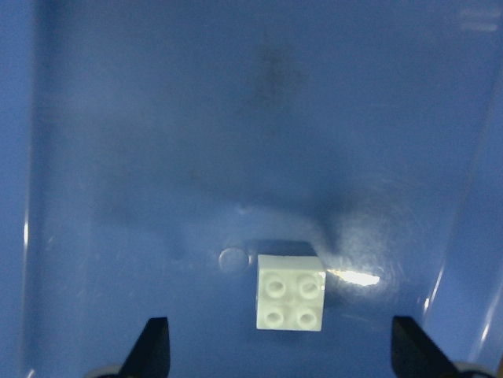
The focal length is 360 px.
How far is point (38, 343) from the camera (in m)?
0.199
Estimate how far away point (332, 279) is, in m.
0.192
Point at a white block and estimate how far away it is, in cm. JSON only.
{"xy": [289, 294], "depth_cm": 17.3}
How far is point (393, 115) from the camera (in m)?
0.176
